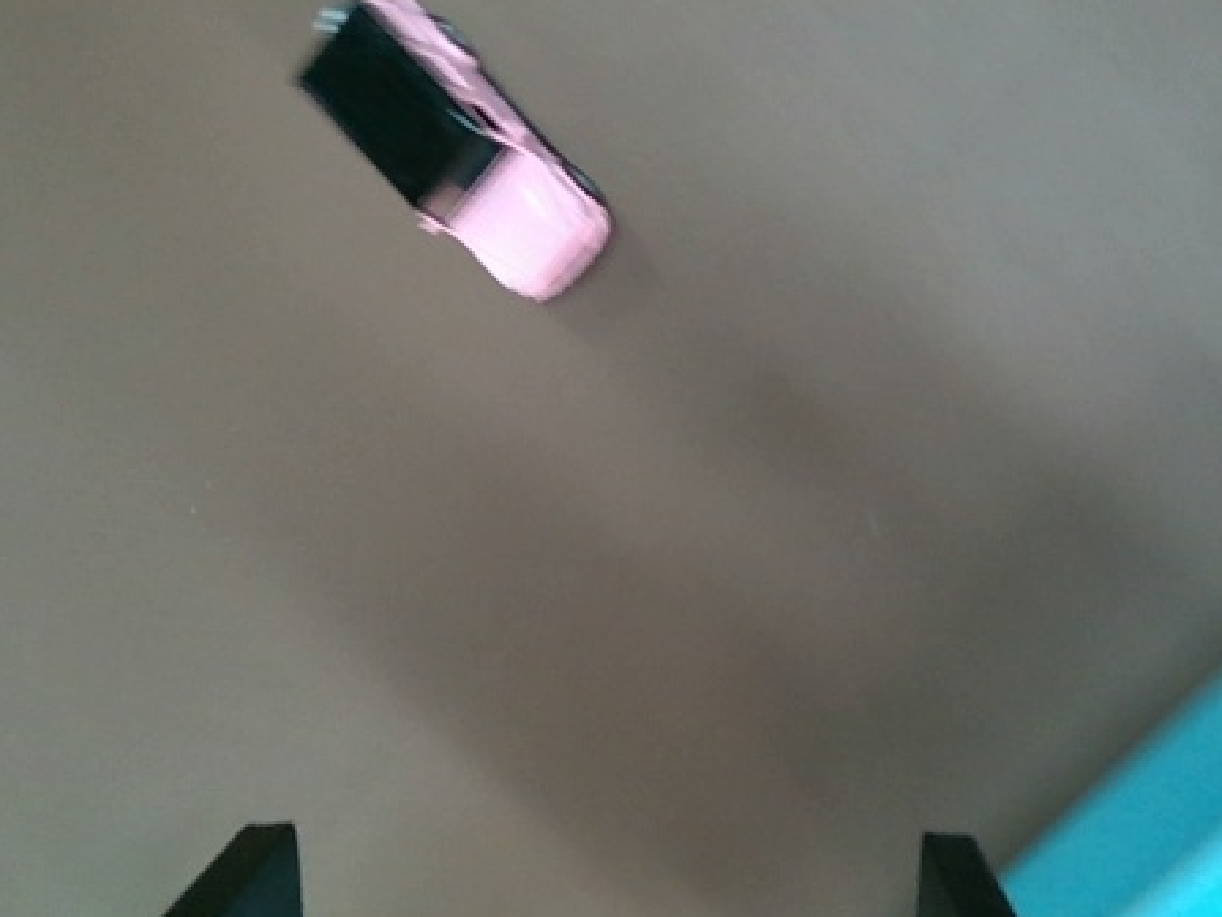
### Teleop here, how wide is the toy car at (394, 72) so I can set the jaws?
The width across the toy car at (394, 72) works out to 5.4 cm.

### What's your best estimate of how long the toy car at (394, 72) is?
The physical length of the toy car at (394, 72) comes to roughly 13.3 cm.

